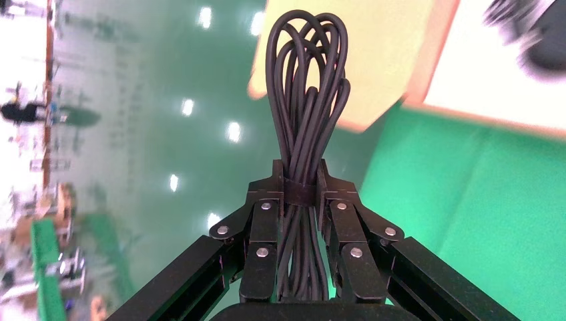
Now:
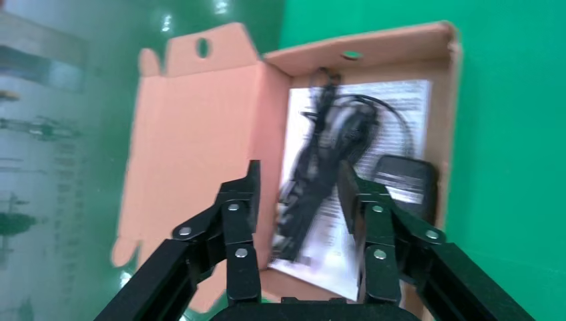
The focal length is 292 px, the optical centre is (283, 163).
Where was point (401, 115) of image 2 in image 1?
out of view
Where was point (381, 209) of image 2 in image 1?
on the gripper
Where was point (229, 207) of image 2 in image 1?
on the gripper
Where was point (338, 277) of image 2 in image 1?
[508, 88]
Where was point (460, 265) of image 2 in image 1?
on the gripper
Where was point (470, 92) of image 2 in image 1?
out of view
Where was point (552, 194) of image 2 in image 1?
out of view
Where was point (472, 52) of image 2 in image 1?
out of view
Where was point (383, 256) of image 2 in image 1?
on the gripper
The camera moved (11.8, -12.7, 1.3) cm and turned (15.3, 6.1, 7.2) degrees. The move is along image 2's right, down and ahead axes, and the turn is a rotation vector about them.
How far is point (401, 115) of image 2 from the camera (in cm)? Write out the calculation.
Match in image 1: out of view, so can't triangulate
Depth by eye ≈ 25.1 cm
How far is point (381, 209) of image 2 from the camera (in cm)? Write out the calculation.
Match in image 1: it moves with the camera, so can't triangulate
Depth by eye ≈ 11.7 cm
